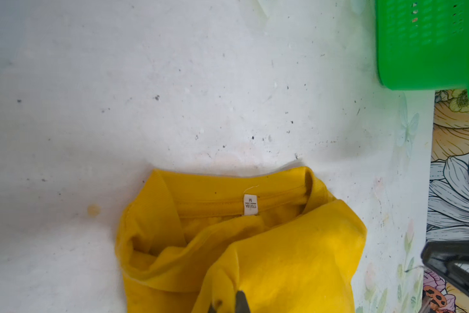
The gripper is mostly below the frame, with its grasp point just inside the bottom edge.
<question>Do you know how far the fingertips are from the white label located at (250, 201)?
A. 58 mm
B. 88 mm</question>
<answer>B</answer>
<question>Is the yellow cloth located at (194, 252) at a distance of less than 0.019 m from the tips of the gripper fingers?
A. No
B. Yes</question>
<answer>A</answer>
